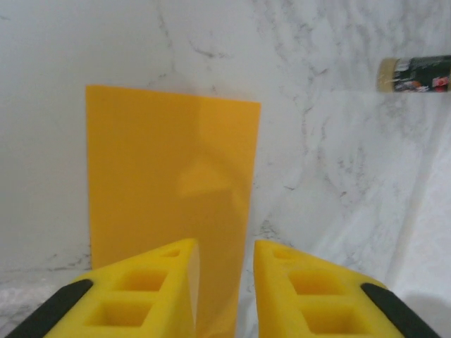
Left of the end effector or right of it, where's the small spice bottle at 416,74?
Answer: right
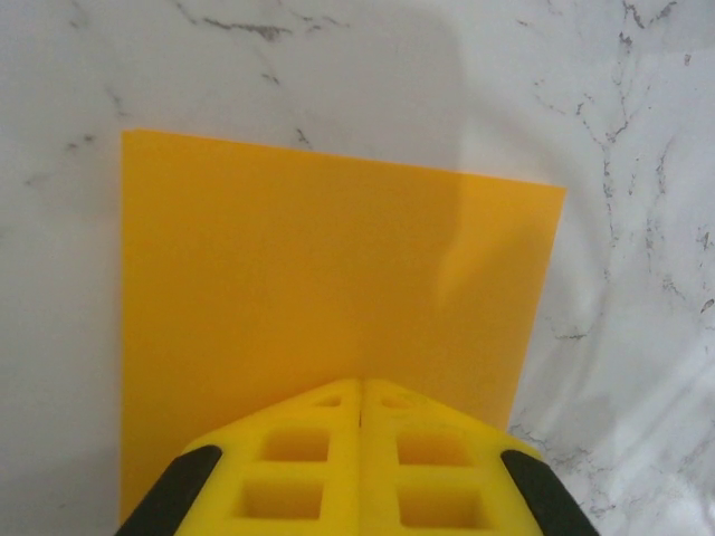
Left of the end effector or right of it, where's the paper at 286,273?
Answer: left
